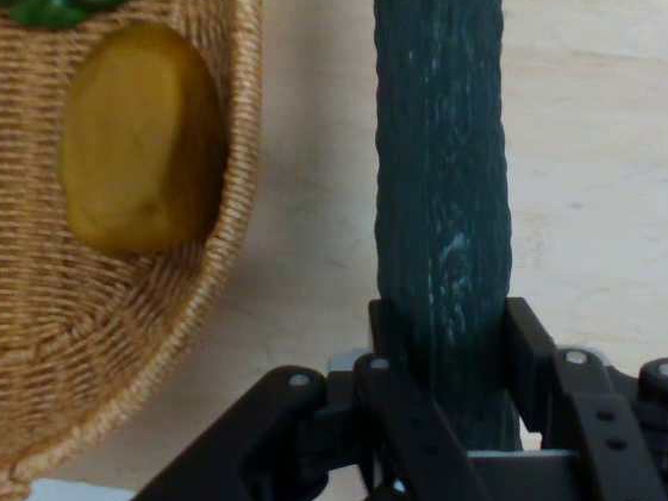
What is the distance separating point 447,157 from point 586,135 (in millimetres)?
159

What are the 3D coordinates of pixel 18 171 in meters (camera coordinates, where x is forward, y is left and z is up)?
(0.324, 0.141, 0.035)

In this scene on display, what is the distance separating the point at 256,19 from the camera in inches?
9.88

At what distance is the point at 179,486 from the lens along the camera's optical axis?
11.0cm

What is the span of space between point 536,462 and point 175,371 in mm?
226

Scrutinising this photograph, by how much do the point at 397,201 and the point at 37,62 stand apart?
0.215 metres

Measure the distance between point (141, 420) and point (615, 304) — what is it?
0.212m

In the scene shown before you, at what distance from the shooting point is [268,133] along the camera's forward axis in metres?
0.324

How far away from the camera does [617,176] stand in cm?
31.3

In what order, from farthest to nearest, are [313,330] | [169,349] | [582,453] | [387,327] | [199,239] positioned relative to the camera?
[313,330], [199,239], [169,349], [387,327], [582,453]

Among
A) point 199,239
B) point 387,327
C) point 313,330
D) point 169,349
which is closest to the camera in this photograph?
point 387,327

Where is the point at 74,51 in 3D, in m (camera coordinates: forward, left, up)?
(0.326, 0.116, 0.089)

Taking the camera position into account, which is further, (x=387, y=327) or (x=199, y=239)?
(x=199, y=239)

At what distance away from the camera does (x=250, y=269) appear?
1.049 ft

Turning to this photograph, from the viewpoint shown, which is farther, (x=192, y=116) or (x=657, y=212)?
(x=657, y=212)

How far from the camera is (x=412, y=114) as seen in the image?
0.604 ft

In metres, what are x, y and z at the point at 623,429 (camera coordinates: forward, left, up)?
(0.116, -0.046, -0.029)

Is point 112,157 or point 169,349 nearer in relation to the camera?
point 169,349

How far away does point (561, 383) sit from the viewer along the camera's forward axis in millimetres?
138

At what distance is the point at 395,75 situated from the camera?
0.187 metres

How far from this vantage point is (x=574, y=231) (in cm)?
31.2

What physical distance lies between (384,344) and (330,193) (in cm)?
16.1

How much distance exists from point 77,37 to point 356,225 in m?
0.150
